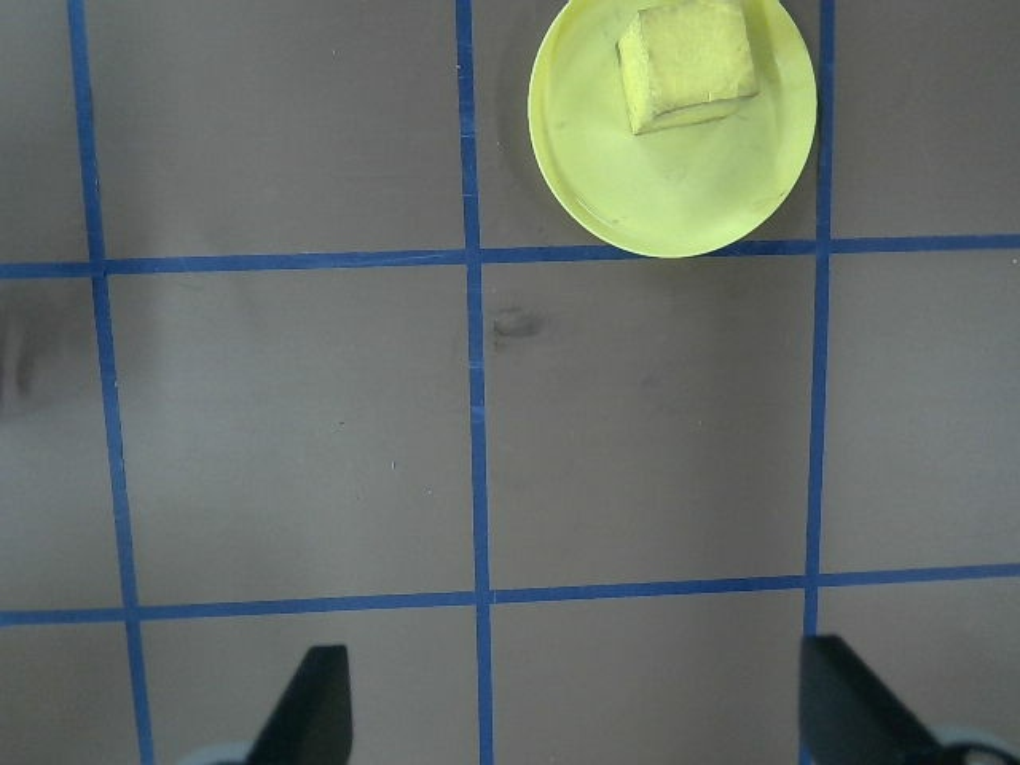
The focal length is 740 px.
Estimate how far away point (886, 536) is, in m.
0.537
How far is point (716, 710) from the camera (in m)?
0.550
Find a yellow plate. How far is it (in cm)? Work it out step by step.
Pixel: (674, 192)
Opposite edges: (529, 128), (813, 128)
Span in pixels = 813 − 529 = 284 px
Real span ≈ 18.3 cm
Depth = focal length × real span ÷ span in pixels = 740 × 18.3 ÷ 284 = 47.7 cm
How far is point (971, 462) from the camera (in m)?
0.533
